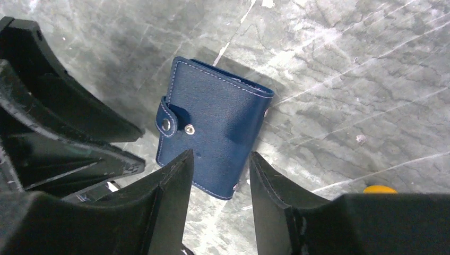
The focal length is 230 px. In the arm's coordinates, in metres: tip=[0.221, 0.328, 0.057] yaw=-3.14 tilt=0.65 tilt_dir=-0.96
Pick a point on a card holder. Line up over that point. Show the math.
Card holder: at (214, 103)
Where the gripper would land: (238, 137)
Gap right in the image: about -0.018 m
Gap up in the image: about 0.026 m
Image right, in the arm's axes = (cos(yaw), sin(yaw)) = (cos(-3.14), sin(-3.14)) = (-1.000, -0.002)
Image up, in the arm's axes = (-sin(yaw), cos(yaw)) = (0.002, -1.000)
Move = gap right * image right + gap up * image up = -0.018 * (-1.000, -0.002) + 0.026 * (0.002, -1.000) = (0.018, -0.026) m
New position = tip + move = (0.221, 0.328) + (0.018, -0.026) = (0.239, 0.302) m
Length of the move = sqrt(0.018^2 + (-0.026)^2) = 0.032 m
Lined up to begin with (within 0.02 m)? 0.032 >= 0.02, so no
